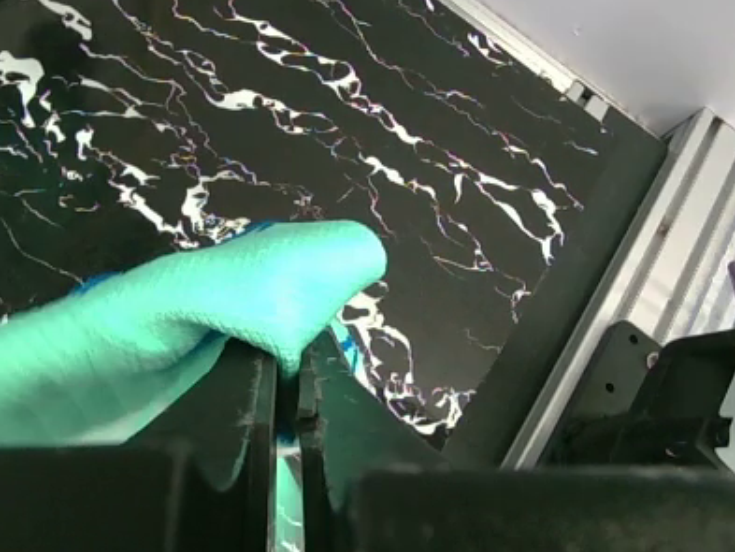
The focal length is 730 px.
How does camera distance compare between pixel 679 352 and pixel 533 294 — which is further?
pixel 533 294

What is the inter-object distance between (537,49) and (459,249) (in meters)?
0.21

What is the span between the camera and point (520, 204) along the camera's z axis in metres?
0.52

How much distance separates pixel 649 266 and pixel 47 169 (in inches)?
16.21

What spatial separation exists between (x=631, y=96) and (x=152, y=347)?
1.893 feet

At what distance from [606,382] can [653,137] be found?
229 mm

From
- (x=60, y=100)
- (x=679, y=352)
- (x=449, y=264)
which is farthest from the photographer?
(x=449, y=264)

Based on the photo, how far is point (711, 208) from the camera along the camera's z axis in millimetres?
571

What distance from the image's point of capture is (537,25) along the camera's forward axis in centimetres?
61.6

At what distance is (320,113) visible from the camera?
49.0cm

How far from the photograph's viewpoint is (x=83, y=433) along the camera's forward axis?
0.14 m

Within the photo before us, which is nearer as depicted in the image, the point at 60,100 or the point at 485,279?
the point at 60,100

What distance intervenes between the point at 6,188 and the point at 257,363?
1.161ft

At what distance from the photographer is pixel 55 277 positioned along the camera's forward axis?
15.75 inches

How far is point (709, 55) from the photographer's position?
56.7 centimetres

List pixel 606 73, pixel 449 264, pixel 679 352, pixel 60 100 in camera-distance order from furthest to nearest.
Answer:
pixel 606 73, pixel 449 264, pixel 60 100, pixel 679 352

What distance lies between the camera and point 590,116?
56.5 centimetres

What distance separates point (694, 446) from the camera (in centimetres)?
32.5

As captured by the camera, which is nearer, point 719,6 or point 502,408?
point 502,408

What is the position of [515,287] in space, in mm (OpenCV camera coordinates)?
(97, 7, 494)

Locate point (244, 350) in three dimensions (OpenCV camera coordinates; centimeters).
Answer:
(-2.1, 1.3, 12.4)

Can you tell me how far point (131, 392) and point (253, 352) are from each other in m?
0.03

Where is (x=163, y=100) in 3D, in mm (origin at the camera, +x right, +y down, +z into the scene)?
(-132, -114, 457)
